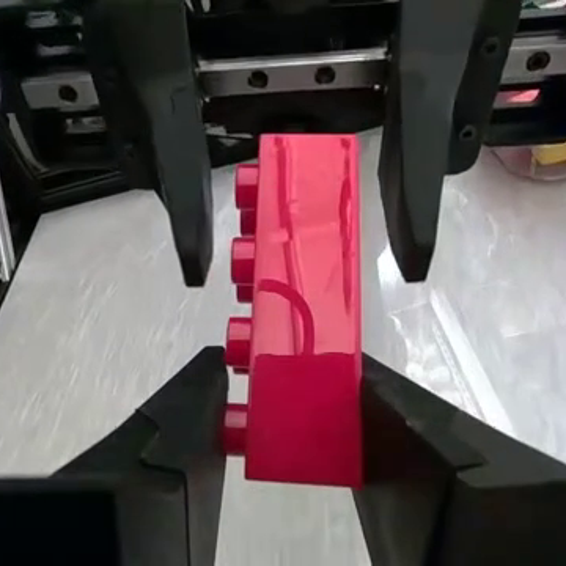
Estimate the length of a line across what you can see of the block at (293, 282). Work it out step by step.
Actual span ≈ 6.8 cm
Edges: (293, 134), (293, 483)
Span in pixels = 483 - 134 = 349 px
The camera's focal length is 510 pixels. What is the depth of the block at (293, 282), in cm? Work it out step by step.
Distance = focal length * actual span / span in pixels = 510 * 6.8 / 349 = 9.9 cm
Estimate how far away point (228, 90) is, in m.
0.156
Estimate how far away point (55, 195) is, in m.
0.566
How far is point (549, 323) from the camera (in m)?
0.307
